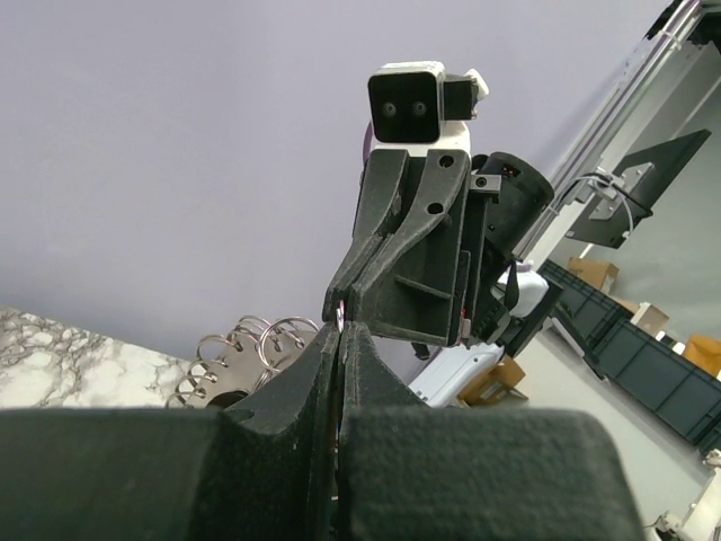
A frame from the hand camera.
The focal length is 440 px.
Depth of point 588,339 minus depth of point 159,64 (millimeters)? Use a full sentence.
Compared with point 159,64, point 588,339 is farther from the lens by 1894 mm.

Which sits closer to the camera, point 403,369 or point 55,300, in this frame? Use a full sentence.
Of the two, point 403,369 and point 55,300, the one nearest the camera is point 55,300.

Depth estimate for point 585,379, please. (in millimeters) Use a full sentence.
Point 585,379 appears at a camera distance of 2439 mm.

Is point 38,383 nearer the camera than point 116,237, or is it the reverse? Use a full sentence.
Checking point 38,383 against point 116,237, the one with less depth is point 38,383.

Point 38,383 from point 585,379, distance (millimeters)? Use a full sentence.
The segment joining point 38,383 and point 585,379 has a length of 2550 mm.

